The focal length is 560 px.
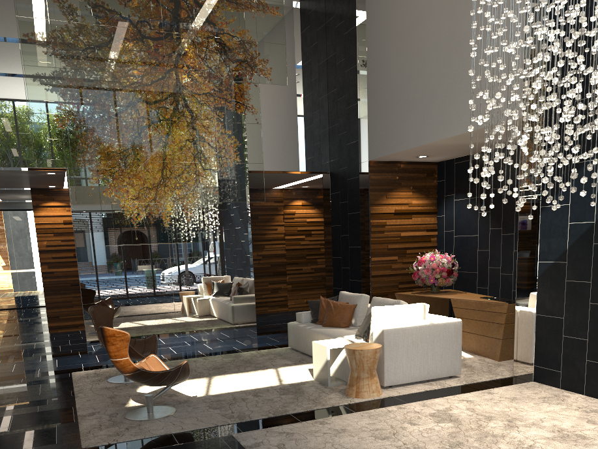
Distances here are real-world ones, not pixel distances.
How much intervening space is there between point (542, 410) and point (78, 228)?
698 cm

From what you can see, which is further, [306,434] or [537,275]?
[537,275]

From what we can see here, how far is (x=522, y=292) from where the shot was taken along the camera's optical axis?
612 cm

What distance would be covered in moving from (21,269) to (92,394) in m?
12.0

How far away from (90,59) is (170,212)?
2.15 m

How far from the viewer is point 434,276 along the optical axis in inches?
335

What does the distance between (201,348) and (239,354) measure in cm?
94

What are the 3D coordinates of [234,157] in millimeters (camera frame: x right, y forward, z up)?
(-959, 8827, 954)

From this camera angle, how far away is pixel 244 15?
8994mm

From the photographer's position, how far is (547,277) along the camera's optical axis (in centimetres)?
581

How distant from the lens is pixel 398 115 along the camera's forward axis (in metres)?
8.43

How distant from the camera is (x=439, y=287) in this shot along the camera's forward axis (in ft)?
28.4

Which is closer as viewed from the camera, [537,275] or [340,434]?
[340,434]

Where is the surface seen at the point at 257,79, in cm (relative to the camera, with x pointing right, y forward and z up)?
(-60, 903, 208)

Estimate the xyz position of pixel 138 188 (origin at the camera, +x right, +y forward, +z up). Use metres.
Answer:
(-2.25, 8.25, 0.47)

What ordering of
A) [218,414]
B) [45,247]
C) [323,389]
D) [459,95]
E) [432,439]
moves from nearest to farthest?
[432,439] < [218,414] < [323,389] < [459,95] < [45,247]

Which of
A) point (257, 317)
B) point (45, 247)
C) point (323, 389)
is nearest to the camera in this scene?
point (323, 389)

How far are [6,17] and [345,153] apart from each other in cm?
521

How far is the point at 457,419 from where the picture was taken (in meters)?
4.69

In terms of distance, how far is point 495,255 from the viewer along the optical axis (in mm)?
8355

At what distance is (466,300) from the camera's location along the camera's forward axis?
7629 millimetres

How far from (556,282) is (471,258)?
3146mm
